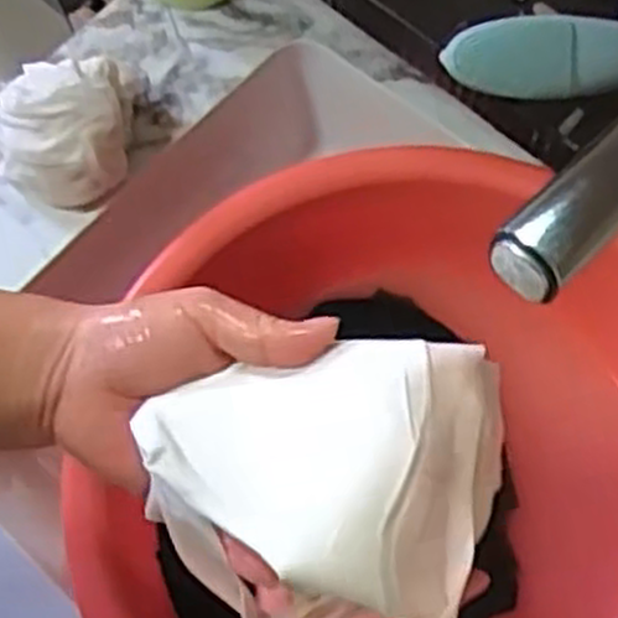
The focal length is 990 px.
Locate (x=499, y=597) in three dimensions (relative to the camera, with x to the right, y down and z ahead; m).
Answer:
(0.109, 0.165, 0.555)

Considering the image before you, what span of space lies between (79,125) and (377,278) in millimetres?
203

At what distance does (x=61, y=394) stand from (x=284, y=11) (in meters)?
0.317

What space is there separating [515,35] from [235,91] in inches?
8.15

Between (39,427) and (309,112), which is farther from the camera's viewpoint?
(309,112)

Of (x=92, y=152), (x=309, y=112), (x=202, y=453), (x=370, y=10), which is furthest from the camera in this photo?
(x=309, y=112)

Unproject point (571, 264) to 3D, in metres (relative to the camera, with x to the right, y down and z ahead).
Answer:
(0.086, -0.015, 0.317)

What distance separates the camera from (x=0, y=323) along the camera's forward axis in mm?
414

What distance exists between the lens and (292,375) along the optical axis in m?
0.397

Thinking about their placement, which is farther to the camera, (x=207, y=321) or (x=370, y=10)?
(x=370, y=10)

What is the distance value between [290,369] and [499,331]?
0.902ft

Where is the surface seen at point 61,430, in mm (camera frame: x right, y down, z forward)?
(-100, 50, 412)

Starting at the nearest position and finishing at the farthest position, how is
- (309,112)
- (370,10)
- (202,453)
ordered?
1. (202,453)
2. (370,10)
3. (309,112)

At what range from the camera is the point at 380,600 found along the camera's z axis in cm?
36.1

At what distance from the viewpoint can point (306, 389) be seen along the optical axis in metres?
0.390

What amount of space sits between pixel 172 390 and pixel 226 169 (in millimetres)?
294

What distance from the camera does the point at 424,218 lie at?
23.53 inches

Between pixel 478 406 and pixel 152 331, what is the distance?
0.440 feet

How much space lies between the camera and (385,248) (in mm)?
619

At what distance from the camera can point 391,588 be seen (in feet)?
1.203

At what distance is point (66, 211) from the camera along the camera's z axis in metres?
0.586

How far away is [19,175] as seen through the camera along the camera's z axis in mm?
584

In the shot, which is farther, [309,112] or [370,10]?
[309,112]
